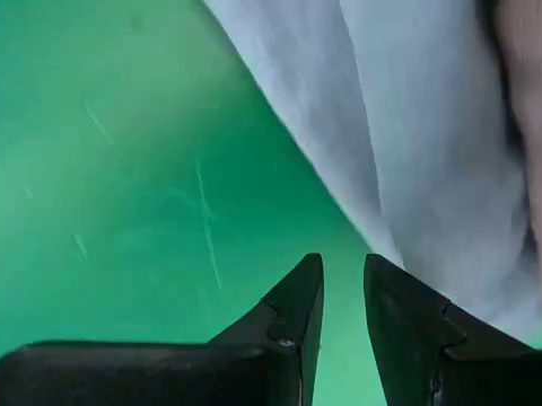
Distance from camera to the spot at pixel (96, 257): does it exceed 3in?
yep
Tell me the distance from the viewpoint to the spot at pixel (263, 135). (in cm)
13.7
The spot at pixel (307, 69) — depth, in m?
0.128
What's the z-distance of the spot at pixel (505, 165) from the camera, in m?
0.144
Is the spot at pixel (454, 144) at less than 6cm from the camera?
nope
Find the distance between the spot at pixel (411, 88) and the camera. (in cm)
13.1
